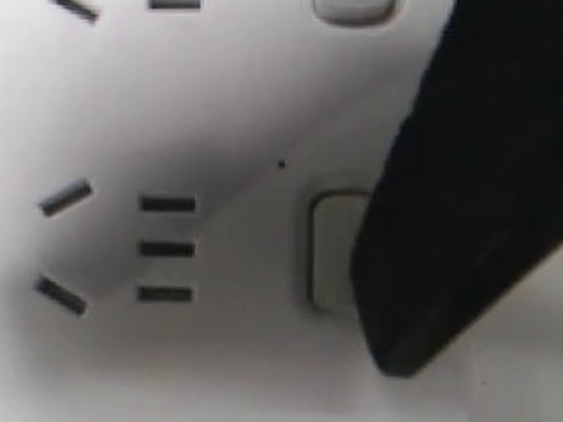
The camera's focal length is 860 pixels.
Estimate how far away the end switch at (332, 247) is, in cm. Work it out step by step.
Physical size ≈ 1.7 cm
Endpoints: (324, 312), (340, 190)
Apparent size = √((340 − 324)² + (312 − 190)²) = 123 px
Distance = focal length × physical size ÷ apparent size = 860 × 1.7 ÷ 123 = 11.9 cm
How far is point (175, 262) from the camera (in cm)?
11.5
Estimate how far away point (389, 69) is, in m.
0.118
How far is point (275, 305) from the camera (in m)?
0.113
